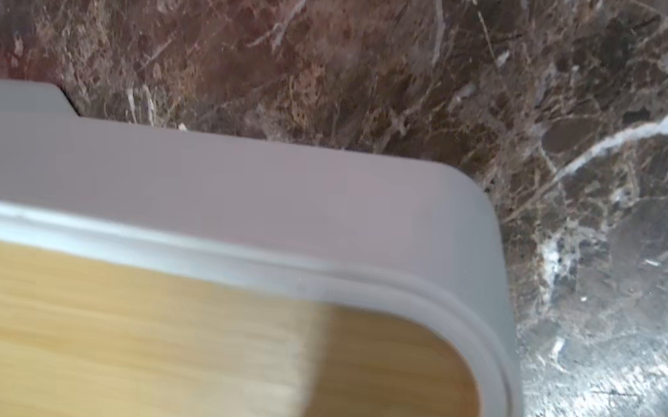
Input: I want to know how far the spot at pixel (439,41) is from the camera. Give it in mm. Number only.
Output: 193
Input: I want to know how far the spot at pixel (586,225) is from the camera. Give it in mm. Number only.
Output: 170
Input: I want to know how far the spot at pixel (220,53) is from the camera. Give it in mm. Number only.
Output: 262
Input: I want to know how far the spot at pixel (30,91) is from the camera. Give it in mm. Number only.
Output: 330
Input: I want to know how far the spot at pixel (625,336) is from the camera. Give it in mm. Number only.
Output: 168
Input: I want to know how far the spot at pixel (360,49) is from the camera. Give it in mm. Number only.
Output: 215
